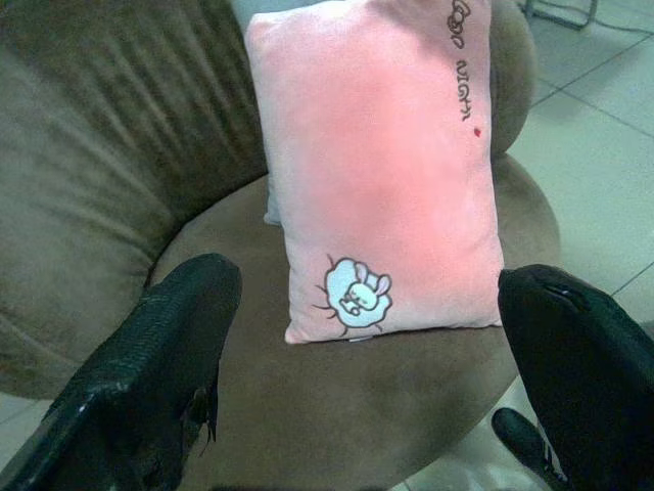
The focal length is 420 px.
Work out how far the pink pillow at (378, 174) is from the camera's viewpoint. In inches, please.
~17.0 in
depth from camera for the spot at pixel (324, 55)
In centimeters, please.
~41.2 cm
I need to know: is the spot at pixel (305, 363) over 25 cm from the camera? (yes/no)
Yes
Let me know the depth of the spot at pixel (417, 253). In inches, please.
~17.9 in
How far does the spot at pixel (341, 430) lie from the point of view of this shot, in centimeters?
~47.9 cm
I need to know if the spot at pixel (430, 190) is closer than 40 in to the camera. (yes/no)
Yes
